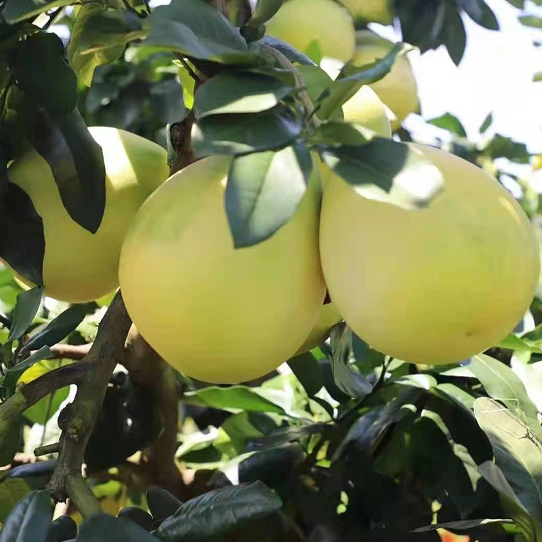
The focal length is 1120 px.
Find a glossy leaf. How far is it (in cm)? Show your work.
Position in the image: (72, 164)
Edge pixels: (41, 110), (99, 223)
Size in the image = √((99 - 41)² + (223 - 110)²) = 127 px
True size ≈ 10.2 cm
Distance = focal length · true size / size in the image = 1120 · 10.2 / 127 = 90.0 cm
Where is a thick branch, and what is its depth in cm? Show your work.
Position in the image: (87, 410)
Edge pixels: (63, 500), (118, 295)
Size in the image = √((118 - 63)² + (500 - 295)²) = 212 px
True size ≈ 16.9 cm
Distance = focal length · true size / size in the image = 1120 · 16.9 / 212 = 89.3 cm
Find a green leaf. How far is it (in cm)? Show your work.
Position in the image: (386, 173)
Edge pixels: (321, 154), (442, 188)
Size in the image = √((442 - 321)² + (188 - 154)²) = 126 px
True size ≈ 7.9 cm
Distance = focal length · true size / size in the image = 1120 · 7.9 / 126 = 70.2 cm
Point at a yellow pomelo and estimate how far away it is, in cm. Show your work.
Position in the image: (219, 280)
Edge pixels: (146, 203), (292, 353)
Size in the image = √((292 - 146)² + (353 - 203)²) = 209 px
True size ≈ 14.8 cm
Distance = focal length · true size / size in the image = 1120 · 14.8 / 209 = 79.3 cm
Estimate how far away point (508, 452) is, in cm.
98.8
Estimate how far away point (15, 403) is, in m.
0.875
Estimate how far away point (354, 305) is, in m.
0.769
